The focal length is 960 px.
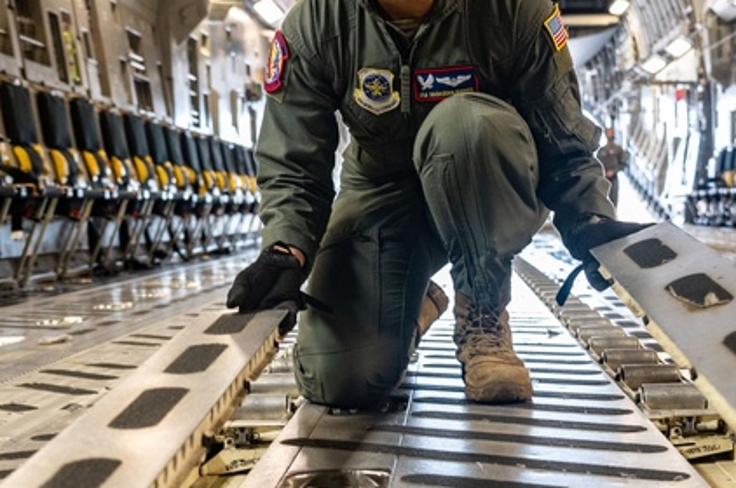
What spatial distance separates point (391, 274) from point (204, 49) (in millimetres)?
13315

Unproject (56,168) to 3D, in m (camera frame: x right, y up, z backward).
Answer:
(-2.66, 0.64, -8.54)

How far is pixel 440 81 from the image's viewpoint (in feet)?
8.49

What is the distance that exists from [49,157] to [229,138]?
26.4 ft

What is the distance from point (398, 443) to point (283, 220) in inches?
24.7

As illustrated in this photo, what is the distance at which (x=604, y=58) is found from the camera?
27.2 m

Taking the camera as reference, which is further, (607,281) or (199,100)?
(199,100)

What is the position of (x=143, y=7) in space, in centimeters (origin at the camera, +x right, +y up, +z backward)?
(-291, 310, -1306)

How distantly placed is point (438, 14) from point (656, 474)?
1316 millimetres

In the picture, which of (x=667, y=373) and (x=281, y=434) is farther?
(x=667, y=373)

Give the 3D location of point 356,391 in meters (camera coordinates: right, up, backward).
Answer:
(-0.03, -0.40, -2.61)

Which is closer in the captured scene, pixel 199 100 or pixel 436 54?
pixel 436 54

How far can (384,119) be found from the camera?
2.63 metres

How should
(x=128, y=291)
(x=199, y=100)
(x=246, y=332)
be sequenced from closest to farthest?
(x=246, y=332) < (x=128, y=291) < (x=199, y=100)

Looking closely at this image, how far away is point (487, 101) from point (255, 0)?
14965 millimetres

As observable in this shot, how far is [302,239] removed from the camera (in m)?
2.43

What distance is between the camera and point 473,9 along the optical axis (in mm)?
2600

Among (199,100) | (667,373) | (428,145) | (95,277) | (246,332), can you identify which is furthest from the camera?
(199,100)

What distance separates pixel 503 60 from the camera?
262 cm

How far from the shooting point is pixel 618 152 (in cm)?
296

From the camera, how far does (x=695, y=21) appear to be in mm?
18444

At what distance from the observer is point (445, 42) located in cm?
257

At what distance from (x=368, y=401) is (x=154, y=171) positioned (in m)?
8.62
